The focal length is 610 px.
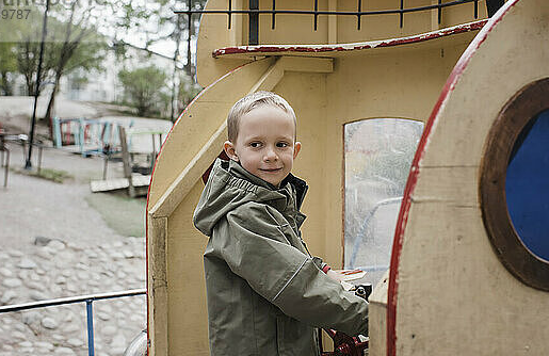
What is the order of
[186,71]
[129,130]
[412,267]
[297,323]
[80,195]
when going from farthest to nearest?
[186,71]
[129,130]
[80,195]
[297,323]
[412,267]

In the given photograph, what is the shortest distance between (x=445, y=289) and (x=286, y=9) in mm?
2626

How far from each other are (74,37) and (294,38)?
18193 mm

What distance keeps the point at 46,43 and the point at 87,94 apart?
4.40 metres

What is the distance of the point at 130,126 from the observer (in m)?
19.9

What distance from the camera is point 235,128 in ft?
7.02

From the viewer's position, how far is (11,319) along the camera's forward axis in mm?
9263

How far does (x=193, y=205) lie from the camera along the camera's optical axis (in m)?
3.16

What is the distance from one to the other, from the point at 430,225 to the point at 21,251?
11684 mm

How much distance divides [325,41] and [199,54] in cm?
78

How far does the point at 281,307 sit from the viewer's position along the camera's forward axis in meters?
1.84

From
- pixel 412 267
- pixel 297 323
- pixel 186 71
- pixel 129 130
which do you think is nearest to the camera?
pixel 412 267

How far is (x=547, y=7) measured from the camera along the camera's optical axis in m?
1.60

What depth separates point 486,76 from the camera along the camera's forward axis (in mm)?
1538

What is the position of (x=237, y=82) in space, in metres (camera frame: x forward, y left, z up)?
(3.31, 0.20, 0.52)

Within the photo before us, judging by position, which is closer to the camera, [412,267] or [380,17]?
[412,267]

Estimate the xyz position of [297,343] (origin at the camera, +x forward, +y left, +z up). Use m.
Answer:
(2.06, -0.08, -0.56)

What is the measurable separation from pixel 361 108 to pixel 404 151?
1.15 ft

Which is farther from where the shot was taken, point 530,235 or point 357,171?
point 357,171

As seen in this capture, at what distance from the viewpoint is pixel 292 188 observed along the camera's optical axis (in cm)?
219

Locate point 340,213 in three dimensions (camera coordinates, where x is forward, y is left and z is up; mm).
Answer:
(3727, -404, -218)

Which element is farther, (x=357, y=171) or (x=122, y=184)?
(x=122, y=184)

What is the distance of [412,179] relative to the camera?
1504 mm
